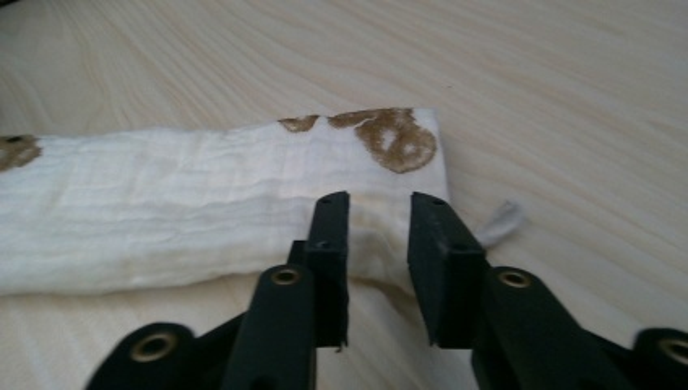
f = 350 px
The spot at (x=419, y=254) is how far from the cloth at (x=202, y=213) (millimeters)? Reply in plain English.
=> The Euclidean distance from the cloth at (x=202, y=213) to the spot at (x=419, y=254) measures 71 millimeters.
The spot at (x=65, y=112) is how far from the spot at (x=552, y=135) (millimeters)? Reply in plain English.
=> The Euclidean distance from the spot at (x=552, y=135) to the spot at (x=65, y=112) measures 245 millimeters.
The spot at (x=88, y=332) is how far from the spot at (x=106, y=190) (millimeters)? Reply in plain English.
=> The Euclidean distance from the spot at (x=106, y=190) to the spot at (x=88, y=332) measures 50 millimeters.
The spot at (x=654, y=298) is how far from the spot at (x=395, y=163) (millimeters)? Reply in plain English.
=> The Euclidean distance from the spot at (x=395, y=163) to the spot at (x=654, y=298) measures 95 millimeters.
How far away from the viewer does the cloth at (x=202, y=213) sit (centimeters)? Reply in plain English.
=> The estimated depth of the cloth at (x=202, y=213) from the camera is 11 centimeters.
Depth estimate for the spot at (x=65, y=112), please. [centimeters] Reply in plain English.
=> The spot at (x=65, y=112) appears at a camera distance of 19 centimeters.
